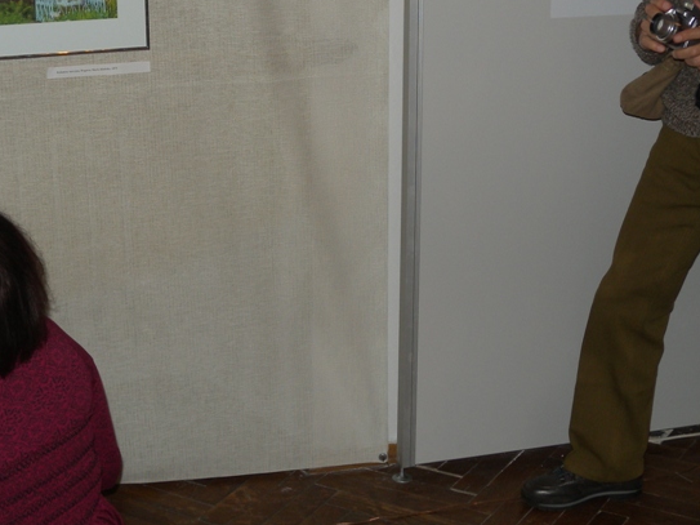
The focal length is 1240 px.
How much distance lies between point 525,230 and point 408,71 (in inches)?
23.3

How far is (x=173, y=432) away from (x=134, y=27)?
116 centimetres

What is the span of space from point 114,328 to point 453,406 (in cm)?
103

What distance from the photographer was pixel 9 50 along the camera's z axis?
3119 mm

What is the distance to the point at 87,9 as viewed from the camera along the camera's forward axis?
3.16 meters

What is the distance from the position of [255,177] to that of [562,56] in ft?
3.06

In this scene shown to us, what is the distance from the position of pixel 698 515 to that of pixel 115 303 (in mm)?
1708

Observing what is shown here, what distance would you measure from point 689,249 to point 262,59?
1.25m

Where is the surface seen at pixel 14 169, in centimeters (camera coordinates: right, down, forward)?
(-88, -24, 321)

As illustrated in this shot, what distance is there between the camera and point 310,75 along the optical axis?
133 inches

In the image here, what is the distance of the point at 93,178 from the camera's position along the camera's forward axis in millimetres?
3289

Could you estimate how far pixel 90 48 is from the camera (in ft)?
10.5

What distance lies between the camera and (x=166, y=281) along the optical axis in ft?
11.3

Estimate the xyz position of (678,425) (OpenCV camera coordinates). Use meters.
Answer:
(1.03, 0.51, 3.99)

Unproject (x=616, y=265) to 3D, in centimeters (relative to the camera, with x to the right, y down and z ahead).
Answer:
(73, 1, 343)

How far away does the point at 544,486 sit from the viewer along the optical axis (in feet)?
11.6

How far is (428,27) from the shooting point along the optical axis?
11.0ft

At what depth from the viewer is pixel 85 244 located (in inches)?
131
